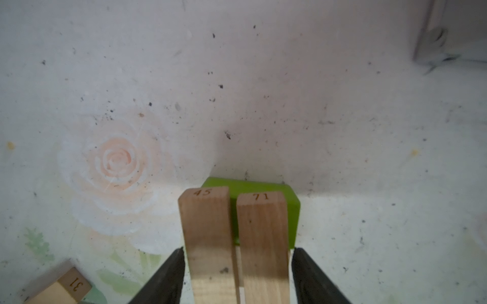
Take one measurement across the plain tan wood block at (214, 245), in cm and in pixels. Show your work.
Actual size ≈ 2.4 cm
Edges: (186, 249), (232, 244)
Size in the image = √((232 − 186)² + (249 − 244)²) = 46 px
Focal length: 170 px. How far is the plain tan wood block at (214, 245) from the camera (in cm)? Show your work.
Distance = focal length × actual size / size in the image = 170 × 2.4 / 46 = 8.9 cm
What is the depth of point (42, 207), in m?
0.143
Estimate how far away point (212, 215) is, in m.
0.082
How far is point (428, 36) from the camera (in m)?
0.099
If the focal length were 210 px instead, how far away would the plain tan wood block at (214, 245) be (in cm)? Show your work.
Distance = focal length × actual size / size in the image = 210 × 2.4 / 46 = 11.0 cm
